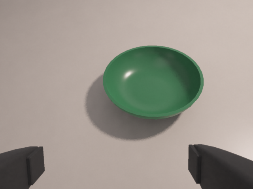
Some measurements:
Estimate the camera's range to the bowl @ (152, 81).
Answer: 240 millimeters.
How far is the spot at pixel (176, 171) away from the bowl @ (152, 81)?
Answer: 105 millimeters.
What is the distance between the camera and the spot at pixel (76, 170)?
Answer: 182 millimeters.
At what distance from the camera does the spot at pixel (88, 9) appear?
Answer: 374 millimeters.
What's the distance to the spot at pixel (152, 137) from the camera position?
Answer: 198 millimeters.
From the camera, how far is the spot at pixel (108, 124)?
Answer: 211 millimeters.
